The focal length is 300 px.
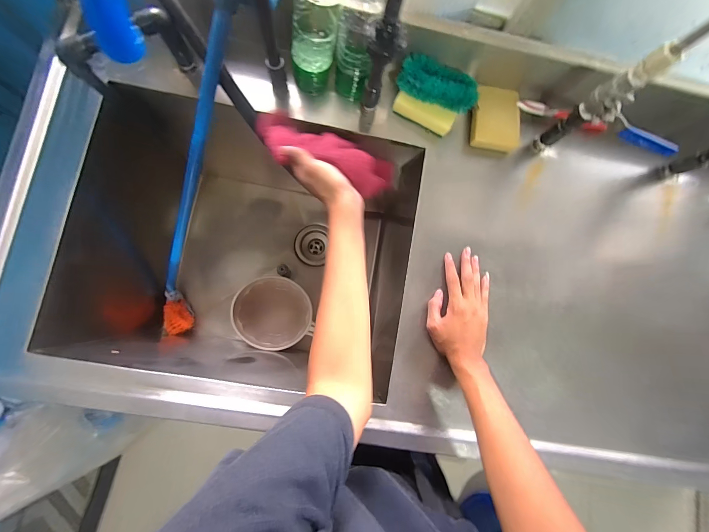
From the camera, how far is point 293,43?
441mm

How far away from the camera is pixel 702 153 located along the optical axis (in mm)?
498

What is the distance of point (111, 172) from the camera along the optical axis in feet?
1.718

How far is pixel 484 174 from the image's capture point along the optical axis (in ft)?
1.745

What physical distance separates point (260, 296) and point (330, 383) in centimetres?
45.7

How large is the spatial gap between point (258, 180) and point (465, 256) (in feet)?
1.968

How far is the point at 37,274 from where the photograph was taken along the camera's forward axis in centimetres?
43.8

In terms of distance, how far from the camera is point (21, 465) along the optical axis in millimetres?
521

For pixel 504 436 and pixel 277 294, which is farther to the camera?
pixel 277 294

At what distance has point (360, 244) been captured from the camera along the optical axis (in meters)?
0.413

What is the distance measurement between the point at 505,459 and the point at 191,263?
0.777 metres

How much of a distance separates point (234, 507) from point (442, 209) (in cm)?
47.0

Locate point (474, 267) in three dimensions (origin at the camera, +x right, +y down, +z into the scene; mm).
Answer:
(194, 2, 493)

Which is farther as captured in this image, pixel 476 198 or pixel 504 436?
pixel 476 198

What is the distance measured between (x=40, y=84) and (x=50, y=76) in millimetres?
19

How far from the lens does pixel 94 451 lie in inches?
26.67

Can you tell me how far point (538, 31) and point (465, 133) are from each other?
0.591ft

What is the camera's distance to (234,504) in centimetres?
19.4

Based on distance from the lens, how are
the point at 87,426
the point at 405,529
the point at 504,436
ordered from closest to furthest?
the point at 405,529, the point at 504,436, the point at 87,426

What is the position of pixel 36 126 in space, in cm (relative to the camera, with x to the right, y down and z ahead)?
(-47.5, -20.8, 45.5)

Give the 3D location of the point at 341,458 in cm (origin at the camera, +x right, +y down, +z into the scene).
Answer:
(-1.1, 17.2, 27.2)

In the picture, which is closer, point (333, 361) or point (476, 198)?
point (333, 361)

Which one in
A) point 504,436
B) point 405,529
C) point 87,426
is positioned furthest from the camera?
point 87,426
